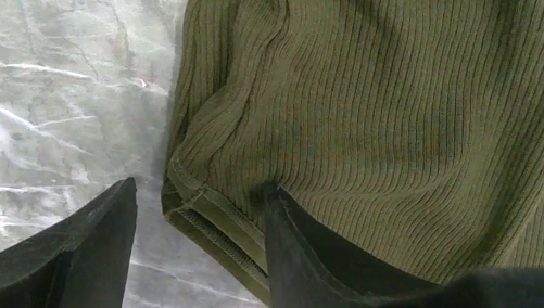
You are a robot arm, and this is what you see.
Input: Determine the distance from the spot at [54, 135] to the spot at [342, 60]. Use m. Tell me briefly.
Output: The spot at [54, 135] and the spot at [342, 60] are 0.088 m apart.
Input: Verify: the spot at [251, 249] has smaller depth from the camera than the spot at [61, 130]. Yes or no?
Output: No
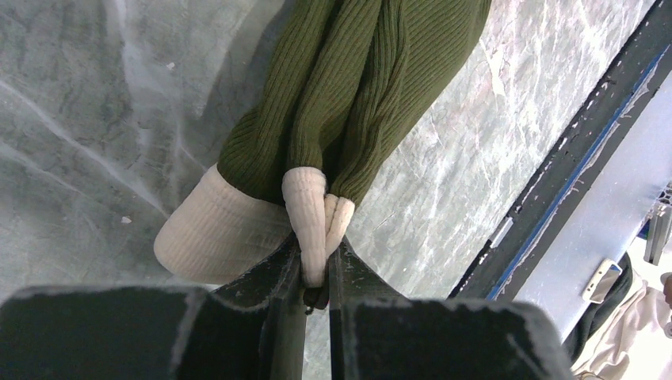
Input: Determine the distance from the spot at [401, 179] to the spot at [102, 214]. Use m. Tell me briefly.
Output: The spot at [401, 179] and the spot at [102, 214] are 0.136 m apart.
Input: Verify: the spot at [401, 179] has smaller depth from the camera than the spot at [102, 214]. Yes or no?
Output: No
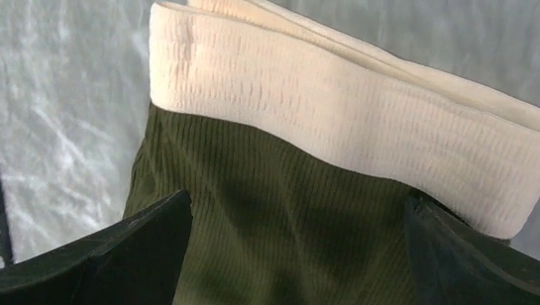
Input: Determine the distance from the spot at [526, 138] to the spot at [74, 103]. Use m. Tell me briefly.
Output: The spot at [526, 138] and the spot at [74, 103] are 0.183 m apart.
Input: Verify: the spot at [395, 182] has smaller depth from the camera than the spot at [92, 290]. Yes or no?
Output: No
